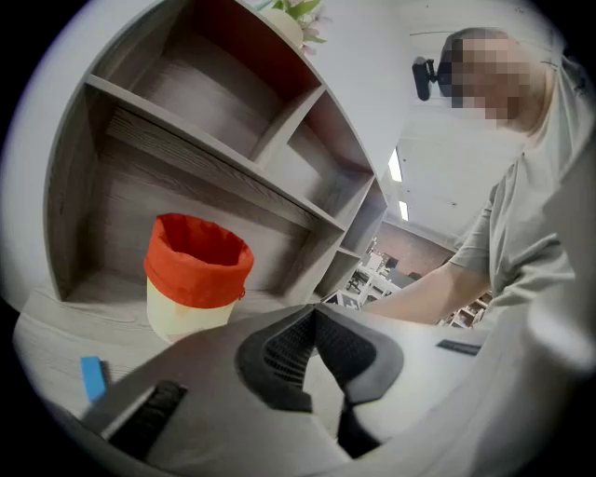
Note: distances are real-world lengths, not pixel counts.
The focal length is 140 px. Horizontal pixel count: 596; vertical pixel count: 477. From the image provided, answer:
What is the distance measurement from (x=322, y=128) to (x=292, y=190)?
22.3 centimetres

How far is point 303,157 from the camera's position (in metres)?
0.378

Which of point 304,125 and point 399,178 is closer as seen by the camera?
point 304,125

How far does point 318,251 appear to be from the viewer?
474 mm

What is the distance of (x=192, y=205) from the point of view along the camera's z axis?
251 mm

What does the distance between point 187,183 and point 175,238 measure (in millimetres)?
111

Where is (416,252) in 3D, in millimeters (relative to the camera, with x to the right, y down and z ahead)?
(3388, 541, 3552)

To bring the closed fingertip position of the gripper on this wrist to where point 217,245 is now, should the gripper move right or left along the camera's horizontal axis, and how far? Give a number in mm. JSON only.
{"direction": "left", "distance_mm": 205}

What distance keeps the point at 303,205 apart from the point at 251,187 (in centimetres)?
12.9

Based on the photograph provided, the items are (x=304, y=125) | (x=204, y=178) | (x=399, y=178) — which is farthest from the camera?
(x=399, y=178)

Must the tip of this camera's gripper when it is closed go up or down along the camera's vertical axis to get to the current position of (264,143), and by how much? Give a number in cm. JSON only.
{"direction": "up", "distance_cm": 23.2}

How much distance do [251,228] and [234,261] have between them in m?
0.109

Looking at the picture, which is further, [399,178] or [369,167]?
[399,178]

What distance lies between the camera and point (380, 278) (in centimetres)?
202.0

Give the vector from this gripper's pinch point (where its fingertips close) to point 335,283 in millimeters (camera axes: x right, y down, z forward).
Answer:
(146, 184, 545)

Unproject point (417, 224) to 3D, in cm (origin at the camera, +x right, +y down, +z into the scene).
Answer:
(345.5, -33.3, 359.3)

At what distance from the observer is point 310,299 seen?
23.36 inches

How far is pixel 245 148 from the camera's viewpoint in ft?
0.896

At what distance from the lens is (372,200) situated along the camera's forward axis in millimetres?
608

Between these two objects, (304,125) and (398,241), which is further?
(398,241)

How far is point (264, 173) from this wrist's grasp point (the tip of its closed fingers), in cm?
19.3

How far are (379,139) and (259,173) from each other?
27.05 inches

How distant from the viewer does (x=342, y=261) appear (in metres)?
0.663

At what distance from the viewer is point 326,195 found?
0.494 meters

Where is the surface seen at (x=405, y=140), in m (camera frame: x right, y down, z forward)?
(1.490, -1.395, 1.561)

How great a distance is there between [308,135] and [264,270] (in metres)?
0.446

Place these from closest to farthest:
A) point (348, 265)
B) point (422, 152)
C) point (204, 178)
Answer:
point (204, 178) < point (348, 265) < point (422, 152)
